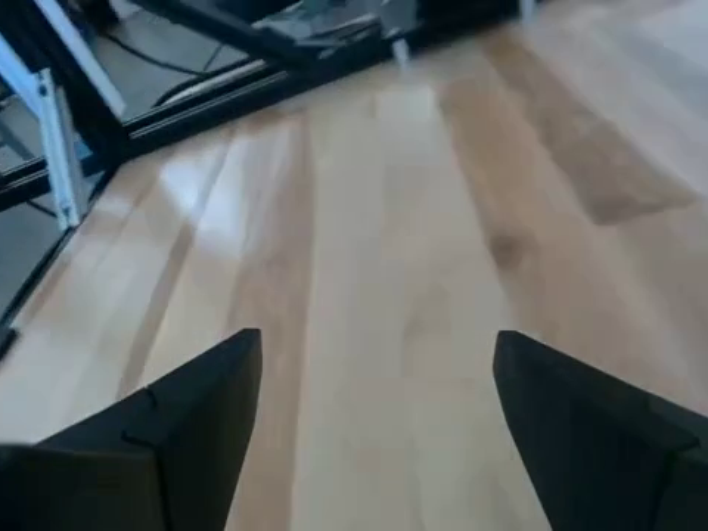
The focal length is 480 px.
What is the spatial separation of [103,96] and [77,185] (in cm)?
10.4

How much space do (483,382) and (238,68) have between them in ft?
1.51

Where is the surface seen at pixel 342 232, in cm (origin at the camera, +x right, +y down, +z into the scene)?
(-0.6, -1.8, 26.0)

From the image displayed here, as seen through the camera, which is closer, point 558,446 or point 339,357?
point 558,446

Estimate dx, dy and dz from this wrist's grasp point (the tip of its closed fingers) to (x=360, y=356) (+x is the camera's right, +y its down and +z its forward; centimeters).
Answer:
(-0.3, 1.8, 8.5)

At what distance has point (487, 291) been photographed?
7.69 inches

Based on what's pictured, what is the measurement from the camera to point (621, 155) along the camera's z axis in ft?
0.74

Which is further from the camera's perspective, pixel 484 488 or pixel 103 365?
pixel 103 365

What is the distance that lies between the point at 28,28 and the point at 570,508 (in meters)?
0.52

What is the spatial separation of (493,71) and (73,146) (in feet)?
1.23

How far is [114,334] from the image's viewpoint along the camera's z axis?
0.882 ft

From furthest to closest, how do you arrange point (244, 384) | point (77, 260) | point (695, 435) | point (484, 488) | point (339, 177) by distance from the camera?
point (77, 260) → point (339, 177) → point (484, 488) → point (244, 384) → point (695, 435)

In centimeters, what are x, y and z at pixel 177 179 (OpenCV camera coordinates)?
(-15.2, -7.4, 40.6)

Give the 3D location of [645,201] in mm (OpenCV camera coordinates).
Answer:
(119, -26, 201)

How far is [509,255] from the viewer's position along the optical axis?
8.09 inches

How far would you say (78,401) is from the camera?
23.5 centimetres

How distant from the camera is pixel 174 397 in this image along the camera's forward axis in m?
0.07

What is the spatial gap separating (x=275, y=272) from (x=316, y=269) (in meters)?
0.03

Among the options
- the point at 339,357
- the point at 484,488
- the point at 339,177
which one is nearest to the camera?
the point at 484,488

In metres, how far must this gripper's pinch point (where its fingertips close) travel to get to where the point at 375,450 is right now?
0.07

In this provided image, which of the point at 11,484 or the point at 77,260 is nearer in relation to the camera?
the point at 11,484

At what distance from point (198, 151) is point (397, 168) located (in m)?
0.23

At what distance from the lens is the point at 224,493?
0.08 m

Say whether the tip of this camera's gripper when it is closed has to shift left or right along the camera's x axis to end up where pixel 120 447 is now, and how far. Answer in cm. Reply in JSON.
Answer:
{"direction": "left", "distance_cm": 3.4}

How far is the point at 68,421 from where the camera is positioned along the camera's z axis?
22.7cm

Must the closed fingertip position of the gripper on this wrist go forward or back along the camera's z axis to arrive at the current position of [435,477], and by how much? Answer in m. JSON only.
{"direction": "forward", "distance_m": 0.039}

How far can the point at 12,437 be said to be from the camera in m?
0.23
